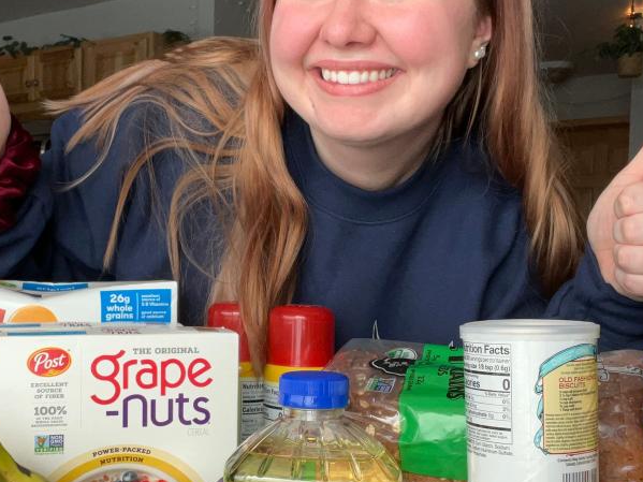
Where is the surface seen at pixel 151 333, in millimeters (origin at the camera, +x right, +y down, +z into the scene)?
(-143, 78, 690)

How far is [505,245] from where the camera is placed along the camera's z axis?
113cm

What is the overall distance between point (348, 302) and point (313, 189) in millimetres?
160

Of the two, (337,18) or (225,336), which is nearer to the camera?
(225,336)

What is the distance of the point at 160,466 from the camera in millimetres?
673

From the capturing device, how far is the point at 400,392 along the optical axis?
653mm

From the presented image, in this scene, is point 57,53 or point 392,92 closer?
point 392,92

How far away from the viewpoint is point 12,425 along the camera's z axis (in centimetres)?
65

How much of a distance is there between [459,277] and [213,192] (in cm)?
35

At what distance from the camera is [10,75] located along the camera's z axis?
198 inches

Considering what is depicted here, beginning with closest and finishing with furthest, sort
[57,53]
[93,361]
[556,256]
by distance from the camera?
[93,361], [556,256], [57,53]

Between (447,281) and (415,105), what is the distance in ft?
0.91

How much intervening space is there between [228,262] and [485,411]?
0.59m

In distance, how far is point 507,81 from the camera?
1106mm

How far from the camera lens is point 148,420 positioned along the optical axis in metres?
0.67

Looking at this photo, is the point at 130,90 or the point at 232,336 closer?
the point at 232,336

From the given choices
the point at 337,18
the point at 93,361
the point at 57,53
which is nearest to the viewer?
the point at 93,361

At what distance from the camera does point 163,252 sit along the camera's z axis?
1132 mm

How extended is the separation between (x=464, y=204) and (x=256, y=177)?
287 millimetres

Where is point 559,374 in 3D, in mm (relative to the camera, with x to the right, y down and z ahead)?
(141, 80, 504)

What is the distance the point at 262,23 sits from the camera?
106 cm

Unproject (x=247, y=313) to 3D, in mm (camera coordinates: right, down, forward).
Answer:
(-78, 77, 862)

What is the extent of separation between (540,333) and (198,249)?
2.25 feet
